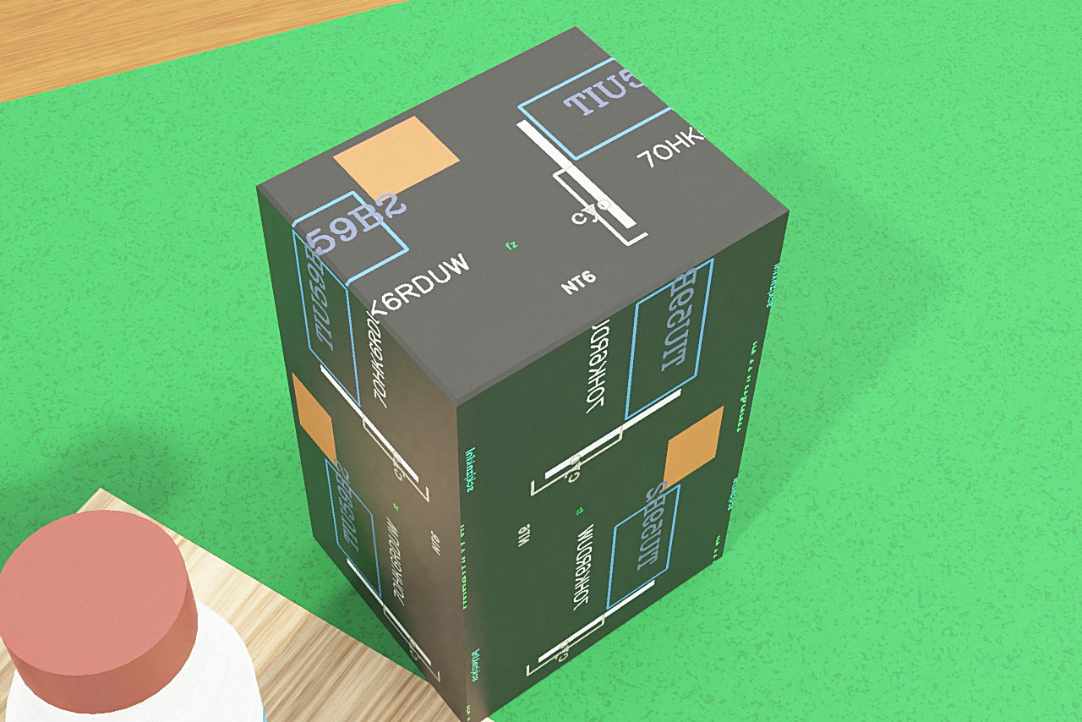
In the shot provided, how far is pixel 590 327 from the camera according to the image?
29.8 centimetres

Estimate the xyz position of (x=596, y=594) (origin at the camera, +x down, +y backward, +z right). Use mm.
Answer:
(52, -379, 12)

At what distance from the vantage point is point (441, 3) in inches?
21.31

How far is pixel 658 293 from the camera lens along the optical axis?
0.306 metres

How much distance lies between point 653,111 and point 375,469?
0.091 m

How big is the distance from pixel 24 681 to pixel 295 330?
0.325ft

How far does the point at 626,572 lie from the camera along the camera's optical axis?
0.382m

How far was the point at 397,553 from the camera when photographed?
360 millimetres

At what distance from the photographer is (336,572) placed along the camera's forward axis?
41.0 centimetres

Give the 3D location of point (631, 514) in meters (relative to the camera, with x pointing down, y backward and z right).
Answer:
(0.033, -0.362, 0.019)

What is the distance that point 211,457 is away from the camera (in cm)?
43.0

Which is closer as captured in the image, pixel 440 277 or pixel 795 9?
pixel 440 277

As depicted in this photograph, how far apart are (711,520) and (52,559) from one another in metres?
0.171

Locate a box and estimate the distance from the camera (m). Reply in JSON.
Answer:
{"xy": [521, 359], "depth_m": 0.292}

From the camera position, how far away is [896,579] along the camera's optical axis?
0.412 m

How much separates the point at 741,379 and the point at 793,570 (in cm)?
7.9

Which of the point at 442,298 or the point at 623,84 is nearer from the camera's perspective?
the point at 442,298
